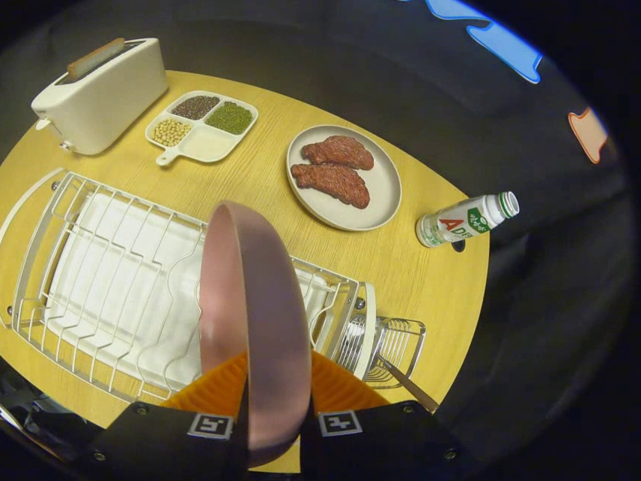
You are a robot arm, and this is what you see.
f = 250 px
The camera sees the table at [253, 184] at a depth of 343mm.
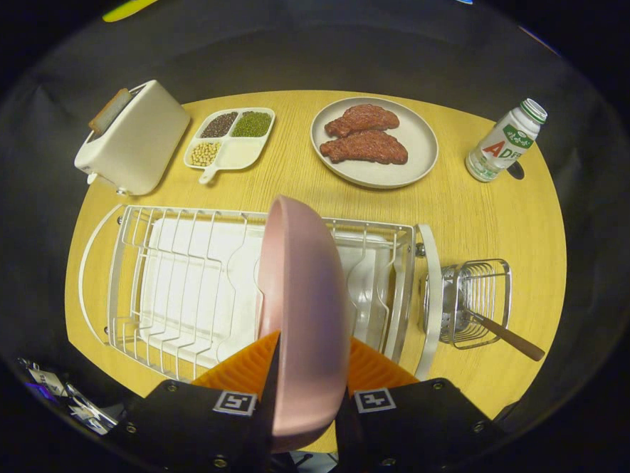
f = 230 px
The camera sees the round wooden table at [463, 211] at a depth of 297mm.
